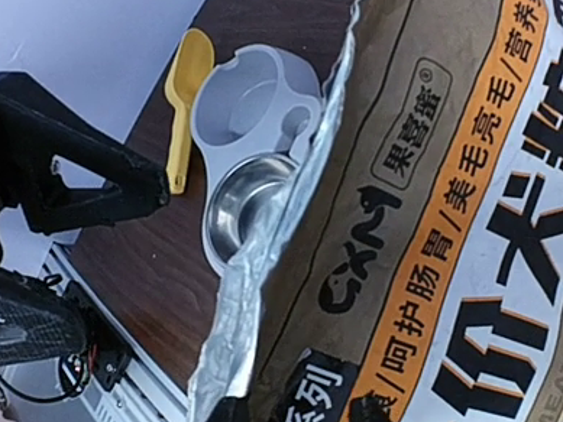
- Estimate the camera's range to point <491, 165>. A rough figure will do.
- About 15 cm.
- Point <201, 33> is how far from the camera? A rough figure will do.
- About 65 cm.
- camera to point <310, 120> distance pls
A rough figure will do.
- About 45 cm.
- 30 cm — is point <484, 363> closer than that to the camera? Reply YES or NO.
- YES.
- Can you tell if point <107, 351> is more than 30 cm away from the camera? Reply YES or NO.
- YES.
